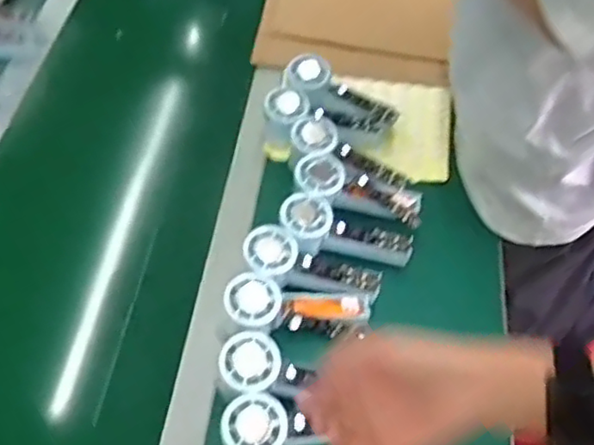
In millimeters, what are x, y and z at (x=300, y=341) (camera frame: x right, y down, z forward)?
(3, 118, 635)

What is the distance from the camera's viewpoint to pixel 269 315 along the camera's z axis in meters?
0.634

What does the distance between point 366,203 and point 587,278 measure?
479 millimetres

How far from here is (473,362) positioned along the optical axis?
0.410 metres

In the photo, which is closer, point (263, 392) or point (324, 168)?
point (263, 392)

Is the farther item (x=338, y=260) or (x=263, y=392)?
(x=338, y=260)

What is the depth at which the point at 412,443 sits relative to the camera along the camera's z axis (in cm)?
42.0

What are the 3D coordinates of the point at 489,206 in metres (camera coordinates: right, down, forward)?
(0.235, -0.020, 0.770)

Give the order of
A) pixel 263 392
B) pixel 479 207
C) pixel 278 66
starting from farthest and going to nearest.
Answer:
pixel 278 66 → pixel 479 207 → pixel 263 392

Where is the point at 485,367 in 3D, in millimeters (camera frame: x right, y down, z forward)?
(120, 92, 406)

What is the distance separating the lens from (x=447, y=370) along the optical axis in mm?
417

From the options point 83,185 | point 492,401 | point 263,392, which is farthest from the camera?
point 83,185

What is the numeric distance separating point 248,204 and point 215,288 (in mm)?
118

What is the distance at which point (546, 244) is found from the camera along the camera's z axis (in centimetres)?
73.9

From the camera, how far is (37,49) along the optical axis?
2.997ft

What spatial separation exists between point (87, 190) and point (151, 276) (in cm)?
20.5

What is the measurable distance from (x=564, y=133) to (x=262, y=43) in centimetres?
42.8

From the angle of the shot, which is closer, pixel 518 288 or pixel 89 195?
pixel 518 288

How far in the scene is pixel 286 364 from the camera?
610 mm

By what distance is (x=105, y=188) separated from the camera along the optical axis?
3.879 ft

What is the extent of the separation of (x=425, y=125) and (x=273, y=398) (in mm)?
421

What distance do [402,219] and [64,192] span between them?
0.672 meters

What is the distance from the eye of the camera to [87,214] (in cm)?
117.0
